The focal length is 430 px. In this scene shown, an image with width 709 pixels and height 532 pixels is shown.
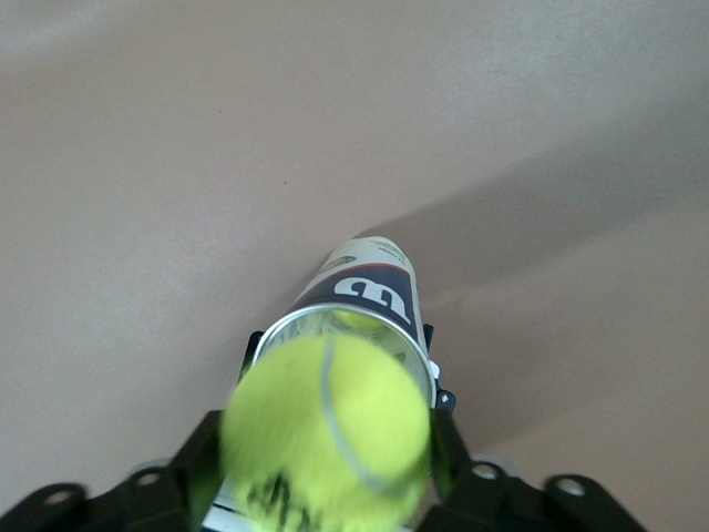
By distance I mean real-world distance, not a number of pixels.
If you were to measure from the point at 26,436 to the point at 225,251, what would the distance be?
311mm

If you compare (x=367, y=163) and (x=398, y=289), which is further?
(x=367, y=163)

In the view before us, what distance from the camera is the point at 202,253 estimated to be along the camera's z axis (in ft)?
1.265

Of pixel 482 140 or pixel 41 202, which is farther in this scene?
pixel 41 202

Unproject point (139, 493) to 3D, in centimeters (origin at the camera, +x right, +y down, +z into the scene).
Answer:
(-5.3, 5.4, 10.2)

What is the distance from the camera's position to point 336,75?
341 mm

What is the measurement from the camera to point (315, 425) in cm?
11.3

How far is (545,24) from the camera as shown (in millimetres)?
318

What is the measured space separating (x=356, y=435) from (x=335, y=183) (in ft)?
0.893

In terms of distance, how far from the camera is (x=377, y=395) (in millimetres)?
123

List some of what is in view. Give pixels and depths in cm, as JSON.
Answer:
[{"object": "can", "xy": [360, 297], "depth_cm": 18.2}]

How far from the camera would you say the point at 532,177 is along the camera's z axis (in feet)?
1.126

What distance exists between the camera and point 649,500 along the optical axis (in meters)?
0.397

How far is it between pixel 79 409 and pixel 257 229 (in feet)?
0.901

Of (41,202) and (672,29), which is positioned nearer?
(672,29)

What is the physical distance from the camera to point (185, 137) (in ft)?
1.191

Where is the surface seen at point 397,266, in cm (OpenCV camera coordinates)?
(2.5, -0.1, 26.7)

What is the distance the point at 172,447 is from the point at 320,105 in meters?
0.365
